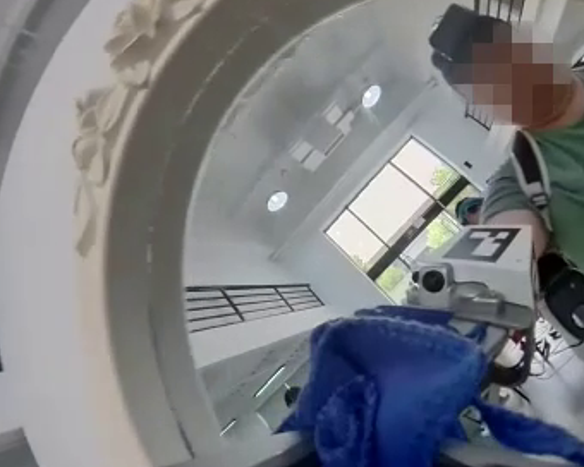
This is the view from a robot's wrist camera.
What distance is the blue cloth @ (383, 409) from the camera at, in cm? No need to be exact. 7 centimetres
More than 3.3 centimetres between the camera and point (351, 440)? yes
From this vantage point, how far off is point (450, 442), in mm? 55 millimetres
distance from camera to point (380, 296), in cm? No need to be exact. 517 centimetres
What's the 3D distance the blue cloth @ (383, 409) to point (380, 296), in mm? 5564 millimetres
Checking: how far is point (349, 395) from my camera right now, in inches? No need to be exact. 3 inches
